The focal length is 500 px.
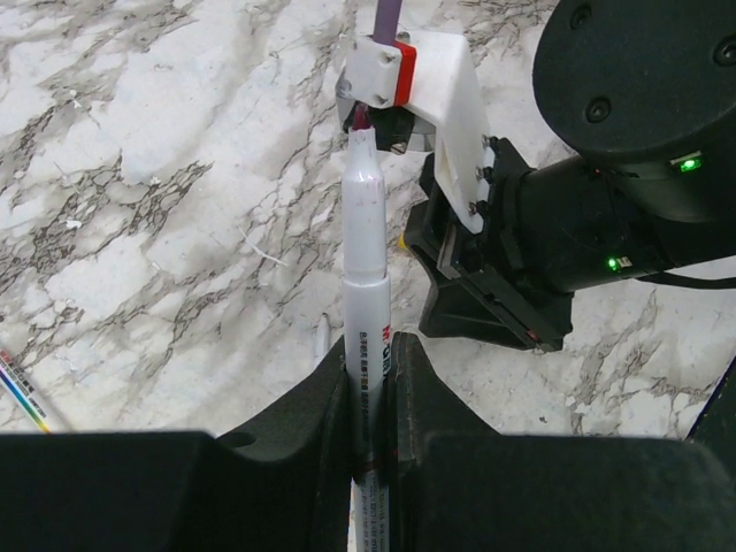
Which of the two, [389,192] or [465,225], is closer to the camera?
[465,225]

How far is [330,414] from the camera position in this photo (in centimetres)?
8.7

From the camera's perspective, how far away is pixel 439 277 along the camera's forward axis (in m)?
0.243

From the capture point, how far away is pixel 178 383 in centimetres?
30.5

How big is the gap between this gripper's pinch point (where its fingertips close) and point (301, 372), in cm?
17.9

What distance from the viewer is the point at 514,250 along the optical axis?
204 millimetres

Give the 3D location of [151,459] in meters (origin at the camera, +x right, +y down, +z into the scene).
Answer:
(-0.014, 0.012, 0.034)

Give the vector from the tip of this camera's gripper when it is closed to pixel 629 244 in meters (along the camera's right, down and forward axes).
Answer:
(0.095, -0.032, 0.031)

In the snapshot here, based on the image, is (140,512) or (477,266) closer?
(140,512)

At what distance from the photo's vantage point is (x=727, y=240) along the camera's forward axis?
0.162 meters

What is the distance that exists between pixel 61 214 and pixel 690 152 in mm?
342

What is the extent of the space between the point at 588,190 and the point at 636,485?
17.6 cm

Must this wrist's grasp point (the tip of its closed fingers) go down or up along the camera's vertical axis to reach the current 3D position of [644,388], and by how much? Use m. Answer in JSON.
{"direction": "down", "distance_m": 0.062}

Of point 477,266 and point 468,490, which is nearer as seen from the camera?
point 468,490

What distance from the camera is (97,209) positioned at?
0.328m

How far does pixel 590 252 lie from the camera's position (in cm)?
19.0

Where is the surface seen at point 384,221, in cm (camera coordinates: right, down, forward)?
(0.3, -1.1, 9.8)

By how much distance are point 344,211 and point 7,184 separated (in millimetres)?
322

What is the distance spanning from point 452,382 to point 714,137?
0.252 m

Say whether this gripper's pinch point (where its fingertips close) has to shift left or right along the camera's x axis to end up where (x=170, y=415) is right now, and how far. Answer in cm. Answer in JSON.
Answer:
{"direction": "left", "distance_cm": 11.9}

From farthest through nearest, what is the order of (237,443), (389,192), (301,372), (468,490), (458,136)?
(389,192) > (301,372) > (458,136) > (237,443) > (468,490)

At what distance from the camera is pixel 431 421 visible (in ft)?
0.263

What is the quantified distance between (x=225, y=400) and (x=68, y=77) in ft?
0.803

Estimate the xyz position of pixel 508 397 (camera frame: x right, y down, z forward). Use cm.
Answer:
(9.6, 8.3, 33.3)

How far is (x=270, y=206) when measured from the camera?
34.6cm

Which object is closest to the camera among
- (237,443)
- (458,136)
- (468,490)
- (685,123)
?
(468,490)

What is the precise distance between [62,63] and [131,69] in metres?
0.043
